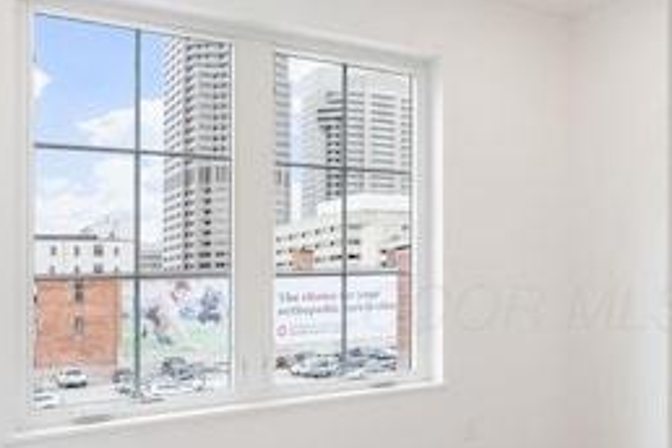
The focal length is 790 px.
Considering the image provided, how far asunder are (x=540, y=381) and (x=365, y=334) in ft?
3.32

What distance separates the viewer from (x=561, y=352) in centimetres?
413

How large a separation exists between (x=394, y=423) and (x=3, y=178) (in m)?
1.83

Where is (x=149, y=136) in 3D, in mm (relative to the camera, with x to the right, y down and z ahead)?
(-690, -327, 3446)

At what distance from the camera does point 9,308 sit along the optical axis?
3.03m

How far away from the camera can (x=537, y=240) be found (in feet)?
13.4

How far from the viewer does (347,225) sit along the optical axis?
3.79 meters

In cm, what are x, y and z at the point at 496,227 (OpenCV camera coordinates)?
(82, 2, 399)

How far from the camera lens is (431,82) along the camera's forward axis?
400cm

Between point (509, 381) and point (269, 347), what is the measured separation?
4.15 feet

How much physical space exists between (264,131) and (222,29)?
43 centimetres

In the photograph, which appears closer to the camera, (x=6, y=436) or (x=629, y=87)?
(x=6, y=436)

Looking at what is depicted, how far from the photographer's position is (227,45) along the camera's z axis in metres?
3.61

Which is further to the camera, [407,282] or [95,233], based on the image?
[407,282]

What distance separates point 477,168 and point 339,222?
0.76 meters

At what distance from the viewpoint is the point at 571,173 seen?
4220mm

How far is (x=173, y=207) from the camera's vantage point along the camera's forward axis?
11.3 feet

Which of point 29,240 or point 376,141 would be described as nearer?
point 29,240

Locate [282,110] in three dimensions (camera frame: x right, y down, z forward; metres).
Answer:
(-0.20, -0.48, 3.68)

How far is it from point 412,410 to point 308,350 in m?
0.57

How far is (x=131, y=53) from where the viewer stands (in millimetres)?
3454
